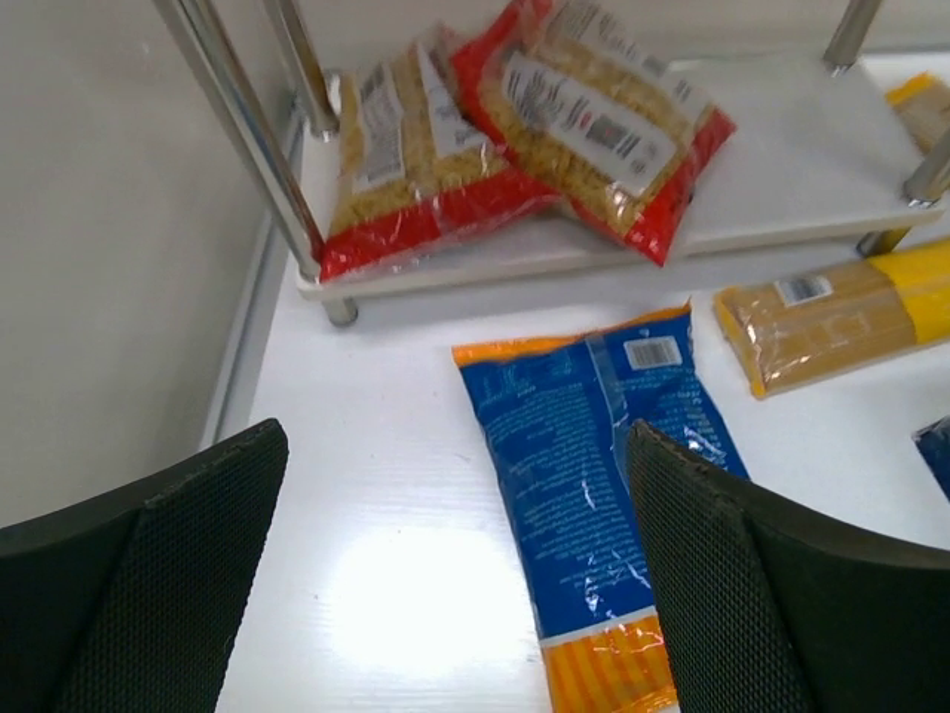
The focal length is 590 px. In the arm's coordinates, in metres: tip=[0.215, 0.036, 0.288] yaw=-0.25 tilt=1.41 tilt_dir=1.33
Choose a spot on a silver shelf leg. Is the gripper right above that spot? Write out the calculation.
Silver shelf leg: at (193, 21)
Where the gripper would land: (497, 595)
Gap right in the image ~ -0.120 m
Gap up in the image ~ 0.199 m
Image right, in the arm's axes = (cos(yaw), sin(yaw)) = (cos(-0.25), sin(-0.25)) = (0.969, -0.247)
Image up, in the arm's axes = (-sin(yaw), cos(yaw)) = (0.247, 0.969)
Move = gap right * image right + gap up * image up = -0.120 * (0.969, -0.247) + 0.199 * (0.247, 0.969) = (-0.067, 0.222) m
Goal = tip + move = (0.215, 0.036) + (-0.067, 0.222) = (0.148, 0.258) m
Length of the move = sqrt((-0.067)**2 + 0.222**2) = 0.232 m
Lined up (within 0.02 m)? 0.232 >= 0.02, so no
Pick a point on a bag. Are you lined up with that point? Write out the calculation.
Bag: at (585, 110)
Where the gripper would land: (497, 595)
Gap right in the image ~ 0.071 m
Gap up in the image ~ 0.288 m
Image right, in the arm's axes = (cos(yaw), sin(yaw)) = (cos(-0.25), sin(-0.25)) = (0.969, -0.247)
Image up, in the arm's axes = (-sin(yaw), cos(yaw)) = (0.247, 0.969)
Move = gap right * image right + gap up * image up = 0.071 * (0.969, -0.247) + 0.288 * (0.247, 0.969) = (0.140, 0.262) m
Goal = tip + move = (0.215, 0.036) + (0.140, 0.262) = (0.355, 0.298) m
Length of the move = sqrt(0.140**2 + 0.262**2) = 0.297 m
Lined up (within 0.02 m)? 0.297 >= 0.02, so no
